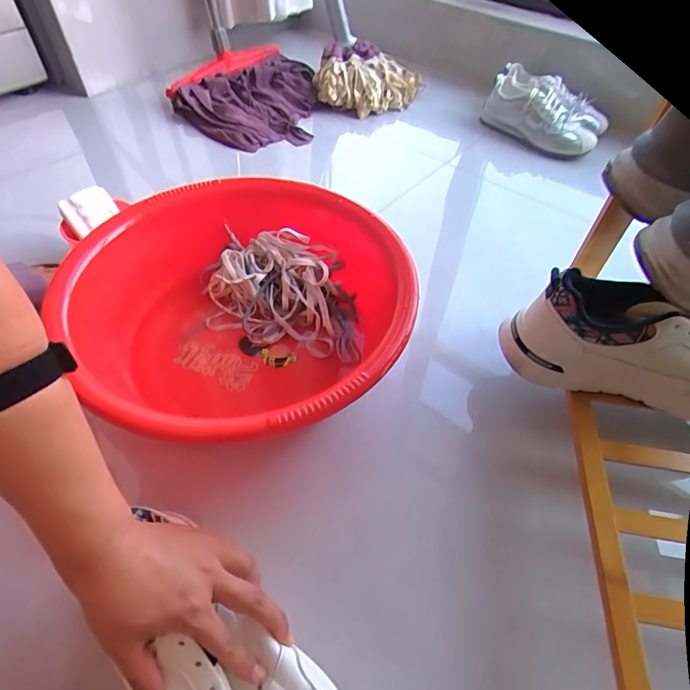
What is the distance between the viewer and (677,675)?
1.227 ft

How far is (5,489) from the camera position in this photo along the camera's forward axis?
0.910 ft

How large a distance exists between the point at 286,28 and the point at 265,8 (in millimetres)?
215

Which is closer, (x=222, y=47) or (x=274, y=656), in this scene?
(x=274, y=656)

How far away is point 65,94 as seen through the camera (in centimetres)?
100.5

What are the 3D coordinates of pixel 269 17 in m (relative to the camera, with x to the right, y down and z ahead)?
(-0.186, -0.806, 1.091)

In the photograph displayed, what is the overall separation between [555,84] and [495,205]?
0.403 m

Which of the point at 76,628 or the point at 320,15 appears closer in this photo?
the point at 76,628

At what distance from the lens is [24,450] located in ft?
0.883

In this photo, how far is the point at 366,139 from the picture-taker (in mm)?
1093

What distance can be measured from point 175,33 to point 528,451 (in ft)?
3.911

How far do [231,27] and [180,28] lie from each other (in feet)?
0.393

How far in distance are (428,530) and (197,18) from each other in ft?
3.876

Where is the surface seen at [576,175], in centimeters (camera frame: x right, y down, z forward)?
(52.6, -38.5, 100.9)

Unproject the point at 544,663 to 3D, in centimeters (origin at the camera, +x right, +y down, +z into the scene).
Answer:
(17.0, 27.0, 37.6)

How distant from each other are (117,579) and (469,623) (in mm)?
301

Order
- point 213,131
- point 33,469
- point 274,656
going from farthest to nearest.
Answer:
point 213,131 → point 274,656 → point 33,469

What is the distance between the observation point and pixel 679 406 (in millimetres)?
463

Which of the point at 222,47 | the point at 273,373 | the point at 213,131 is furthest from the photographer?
the point at 222,47

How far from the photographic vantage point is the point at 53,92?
101.2 centimetres

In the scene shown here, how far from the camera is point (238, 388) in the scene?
53.4 cm

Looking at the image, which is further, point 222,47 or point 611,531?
point 222,47

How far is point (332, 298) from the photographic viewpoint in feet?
1.935
